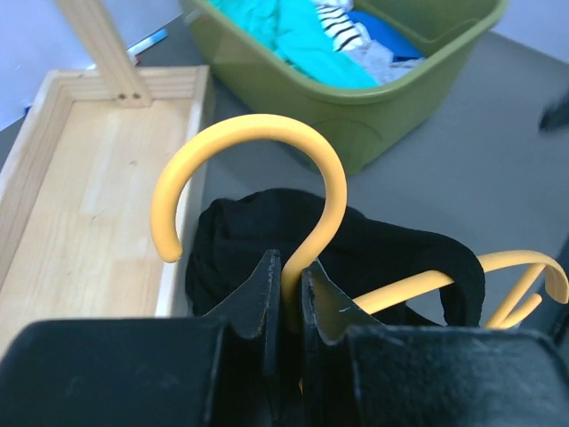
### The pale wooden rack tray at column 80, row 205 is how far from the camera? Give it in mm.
approximately 448 millimetres

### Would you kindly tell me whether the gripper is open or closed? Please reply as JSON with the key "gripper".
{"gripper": "closed"}

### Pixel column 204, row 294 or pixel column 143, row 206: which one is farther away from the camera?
pixel column 143, row 206

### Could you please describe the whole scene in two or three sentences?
A dark gripper holds a yellow-orange hanger by its hook, with black fabric draped over the hanger. Behind it, a green bin holds turquoise, striped, blue and grey cloth, and a pale wooden frame with a flat base stands on the left. Everything is set on a grey surface.

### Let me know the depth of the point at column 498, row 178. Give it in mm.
approximately 456 millimetres

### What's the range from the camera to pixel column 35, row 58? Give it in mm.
approximately 504 millimetres

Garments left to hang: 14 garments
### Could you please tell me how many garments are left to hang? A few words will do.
14 garments

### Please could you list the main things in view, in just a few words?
Hanger, black fabric, green bin, clothes, wooden frame, gripper

